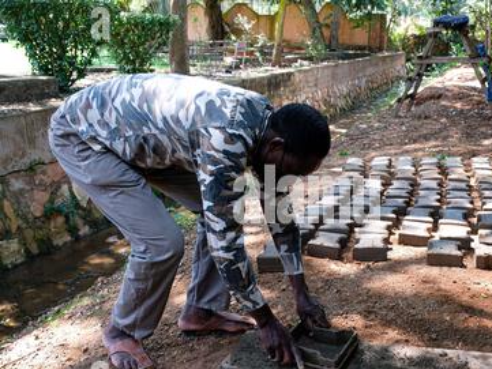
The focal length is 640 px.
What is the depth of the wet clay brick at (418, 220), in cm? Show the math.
Edge pixels: (403, 217), (433, 221)
Actual size ~ 22.2 cm
Size in the image = sqrt((433 - 403)**2 + (221 - 217)**2) = 30 px
Distance = focal length * actual size / size in the image = 640 * 22.2 / 30 = 473.6 cm
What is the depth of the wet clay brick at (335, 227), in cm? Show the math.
Edge pixels: (319, 226), (351, 230)
Actual size ~ 22.2 cm
Size in the image = sqrt((351 - 319)**2 + (230 - 226)**2) = 32 px
Distance = focal length * actual size / size in the image = 640 * 22.2 / 32 = 444.0 cm
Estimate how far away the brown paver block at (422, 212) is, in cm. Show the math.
Edge pixels: (407, 211), (434, 213)
Actual size ~ 21.0 cm
Size in the image = sqrt((434 - 407)**2 + (213 - 211)**2) = 27 px
Distance = focal length * actual size / size in the image = 640 * 21.0 / 27 = 497.8 cm
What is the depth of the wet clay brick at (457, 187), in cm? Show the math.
Edge pixels: (446, 185), (470, 187)
Actual size ~ 21.1 cm
Size in the image = sqrt((470 - 446)**2 + (187 - 185)**2) = 24 px
Distance = focal length * actual size / size in the image = 640 * 21.1 / 24 = 562.7 cm
